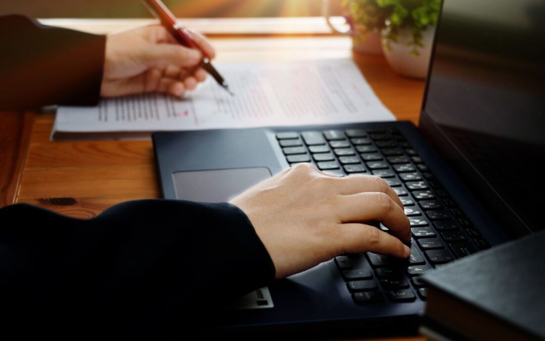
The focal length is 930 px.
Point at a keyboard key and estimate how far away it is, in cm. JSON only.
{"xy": [368, 297], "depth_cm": 54.7}
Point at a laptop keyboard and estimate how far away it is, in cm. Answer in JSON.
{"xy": [415, 196], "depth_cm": 65.4}
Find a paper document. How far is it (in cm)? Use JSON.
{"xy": [248, 103], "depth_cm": 84.5}
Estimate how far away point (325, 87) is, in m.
0.89
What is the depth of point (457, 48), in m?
0.72
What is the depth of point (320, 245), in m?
0.56
